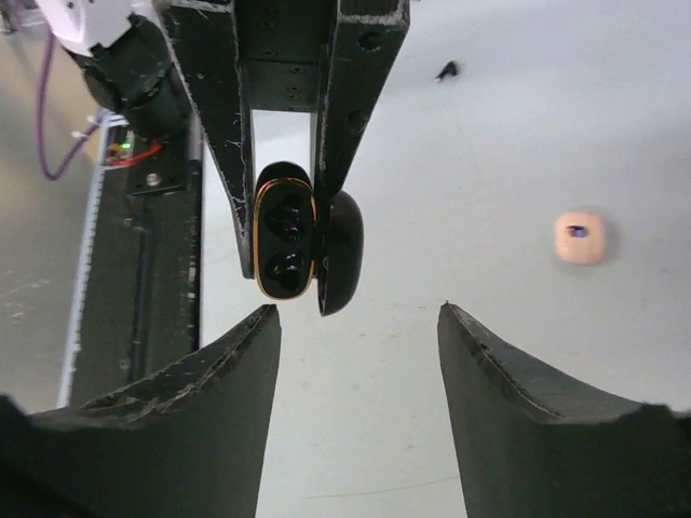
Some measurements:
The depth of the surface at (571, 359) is 0.406 m.
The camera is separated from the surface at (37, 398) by 0.452 m.
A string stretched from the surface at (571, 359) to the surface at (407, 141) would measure 0.290 m.
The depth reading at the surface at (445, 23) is 0.612 m.
